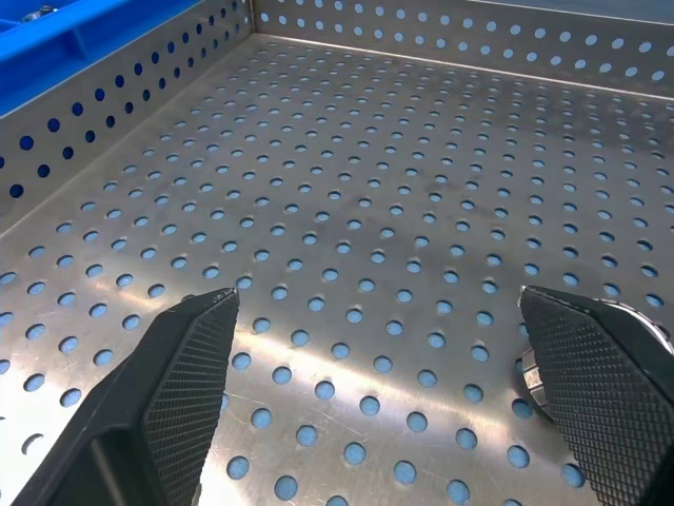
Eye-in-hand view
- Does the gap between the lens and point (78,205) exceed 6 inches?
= yes
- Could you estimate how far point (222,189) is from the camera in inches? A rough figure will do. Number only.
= 9
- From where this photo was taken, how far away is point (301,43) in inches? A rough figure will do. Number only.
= 14
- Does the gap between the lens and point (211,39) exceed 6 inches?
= yes
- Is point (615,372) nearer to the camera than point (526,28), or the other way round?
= point (615,372)
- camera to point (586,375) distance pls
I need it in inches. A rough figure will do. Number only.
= 3
